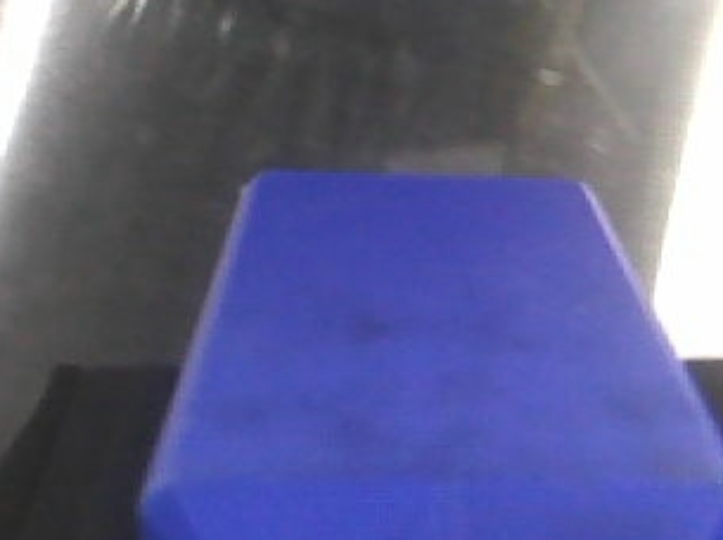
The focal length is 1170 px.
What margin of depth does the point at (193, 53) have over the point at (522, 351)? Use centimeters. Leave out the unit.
13.8
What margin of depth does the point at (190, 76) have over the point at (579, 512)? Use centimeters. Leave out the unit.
15.5
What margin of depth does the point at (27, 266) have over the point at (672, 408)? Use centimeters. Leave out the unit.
14.3
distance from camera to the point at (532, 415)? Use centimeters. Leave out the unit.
8.3
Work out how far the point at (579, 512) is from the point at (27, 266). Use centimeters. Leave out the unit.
16.9
